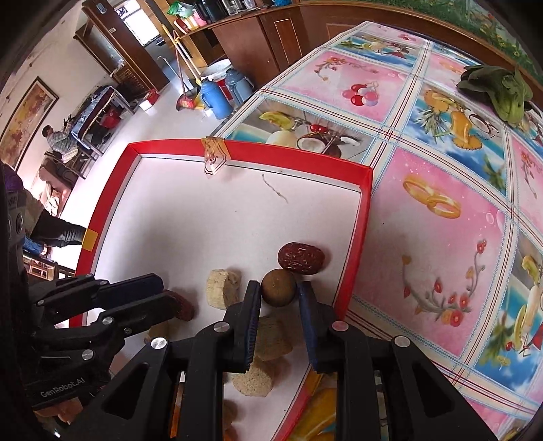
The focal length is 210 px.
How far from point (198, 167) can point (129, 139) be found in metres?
2.872

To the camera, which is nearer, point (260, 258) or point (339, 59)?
point (260, 258)

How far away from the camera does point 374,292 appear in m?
0.121

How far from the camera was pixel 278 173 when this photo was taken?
0.159 m

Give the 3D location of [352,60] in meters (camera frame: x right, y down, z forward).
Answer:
(0.104, -0.239, 0.201)

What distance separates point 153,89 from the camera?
226.5 cm

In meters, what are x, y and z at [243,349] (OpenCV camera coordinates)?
(-0.013, 0.044, 0.070)

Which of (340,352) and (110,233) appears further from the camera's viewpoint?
(110,233)

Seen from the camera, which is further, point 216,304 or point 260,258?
point 260,258

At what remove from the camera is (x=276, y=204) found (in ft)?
0.495

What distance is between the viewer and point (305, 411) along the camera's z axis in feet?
0.336

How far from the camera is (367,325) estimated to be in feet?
0.376

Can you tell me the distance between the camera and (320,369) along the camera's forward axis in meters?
0.065

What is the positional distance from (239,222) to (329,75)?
0.692ft

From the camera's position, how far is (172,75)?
231.9cm

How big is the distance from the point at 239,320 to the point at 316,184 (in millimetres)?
107

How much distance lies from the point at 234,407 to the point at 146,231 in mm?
171
